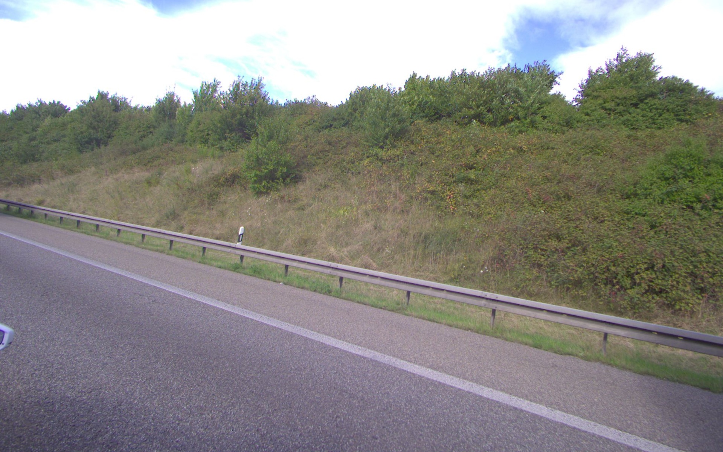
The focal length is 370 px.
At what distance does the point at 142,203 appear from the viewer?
80.5 feet

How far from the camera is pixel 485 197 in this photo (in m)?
15.1

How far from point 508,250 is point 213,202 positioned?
1691cm

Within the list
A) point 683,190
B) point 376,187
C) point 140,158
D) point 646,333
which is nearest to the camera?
point 646,333

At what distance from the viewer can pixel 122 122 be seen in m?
45.1

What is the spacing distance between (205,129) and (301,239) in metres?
27.6

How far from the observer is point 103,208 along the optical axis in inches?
938

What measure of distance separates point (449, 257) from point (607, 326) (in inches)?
255

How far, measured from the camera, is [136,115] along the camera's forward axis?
48057 millimetres

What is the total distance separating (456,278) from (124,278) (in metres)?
9.04

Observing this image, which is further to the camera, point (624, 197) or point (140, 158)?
point (140, 158)

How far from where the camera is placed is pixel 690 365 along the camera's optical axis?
7.52 m

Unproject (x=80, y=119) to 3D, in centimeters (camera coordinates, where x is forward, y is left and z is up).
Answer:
(4749, 3613, 1430)

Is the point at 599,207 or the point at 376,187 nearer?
the point at 599,207

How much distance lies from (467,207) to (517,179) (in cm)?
266

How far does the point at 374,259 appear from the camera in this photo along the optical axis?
536 inches

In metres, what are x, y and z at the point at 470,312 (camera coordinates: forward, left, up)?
(10.12, -2.92, -1.99)

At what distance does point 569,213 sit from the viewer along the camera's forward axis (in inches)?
451

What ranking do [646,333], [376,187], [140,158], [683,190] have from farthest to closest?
[140,158]
[376,187]
[683,190]
[646,333]

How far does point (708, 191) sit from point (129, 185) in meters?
33.2

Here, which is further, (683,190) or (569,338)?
(683,190)

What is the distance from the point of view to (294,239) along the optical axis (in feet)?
51.9

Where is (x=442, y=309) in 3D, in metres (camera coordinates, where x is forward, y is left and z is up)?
(9.40, -2.01, -1.80)
